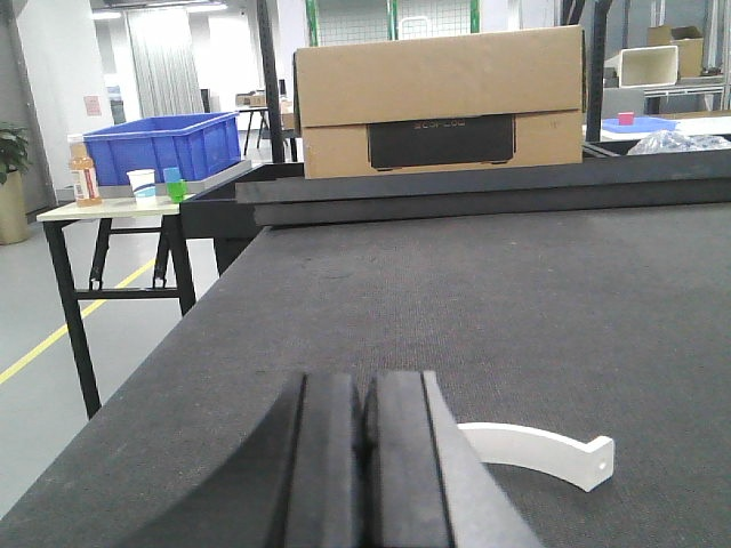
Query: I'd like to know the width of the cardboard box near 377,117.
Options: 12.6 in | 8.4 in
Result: 8.4 in
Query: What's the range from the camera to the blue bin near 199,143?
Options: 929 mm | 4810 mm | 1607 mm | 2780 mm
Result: 1607 mm
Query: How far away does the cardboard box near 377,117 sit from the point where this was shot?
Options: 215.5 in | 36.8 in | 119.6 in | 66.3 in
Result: 36.8 in
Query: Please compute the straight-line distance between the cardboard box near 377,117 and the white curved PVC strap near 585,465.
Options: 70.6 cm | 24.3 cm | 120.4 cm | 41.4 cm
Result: 70.6 cm
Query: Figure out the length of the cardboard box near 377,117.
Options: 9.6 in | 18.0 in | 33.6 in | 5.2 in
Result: 18.0 in
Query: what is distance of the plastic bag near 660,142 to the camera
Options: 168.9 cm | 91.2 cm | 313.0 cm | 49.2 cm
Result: 168.9 cm
